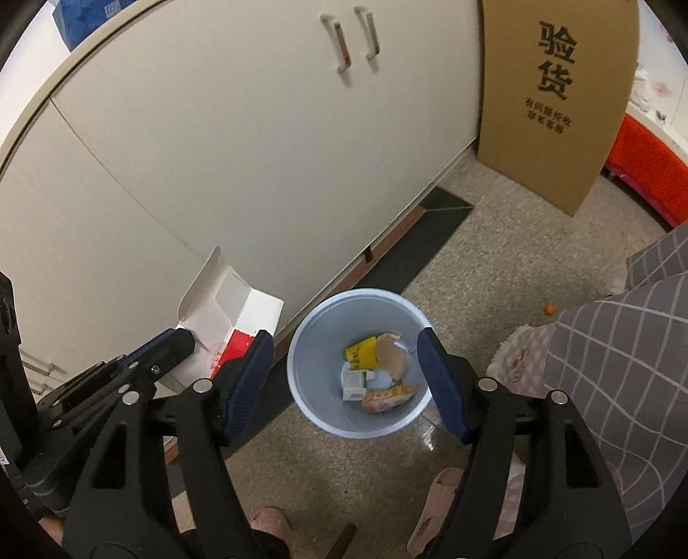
1. How far is the spot at pixel (x=152, y=287) from the orange wrapper at (x=387, y=398)? Report lengths in centimetres.
49.8
2. what is distance of the brown paper scrap at (x=391, y=355) to the camera
Report lengths in centimetres.
56.3
3. i need the depth for the speckled floor at (x=495, y=267)
Report lengths in centimetres.
65.9
4. Out of the yellow packet at (x=361, y=353) and the spot at pixel (x=273, y=209), which is closer in?
spot at pixel (x=273, y=209)
